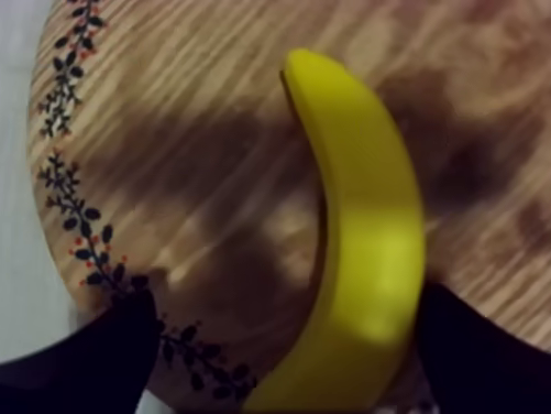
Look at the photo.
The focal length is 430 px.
Q1. What's the camera depth reading for the wooden board at (176, 144)? Answer in a sentence.
A1. The distance from the camera to the wooden board at (176, 144) is 16.2 cm.

Q2. How long would a straight line from the banana at (362, 232) to the spot at pixel (168, 381) be? Answer in a sentence.
A2. Going straight from the banana at (362, 232) to the spot at pixel (168, 381) covers 9.4 cm.

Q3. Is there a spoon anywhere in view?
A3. No, there is no spoon in view.

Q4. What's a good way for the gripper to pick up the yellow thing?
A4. Gently, around its middle.

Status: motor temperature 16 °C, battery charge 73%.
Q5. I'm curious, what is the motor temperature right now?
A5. The motor temperature is 16 °C.

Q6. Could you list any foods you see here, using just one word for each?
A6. Banana

Q7. What's the z-distance of the banana at (362, 232) from the camera? Answer in a sentence.
A7. Measured from the camera, the banana at (362, 232) is 13.3 cm away.

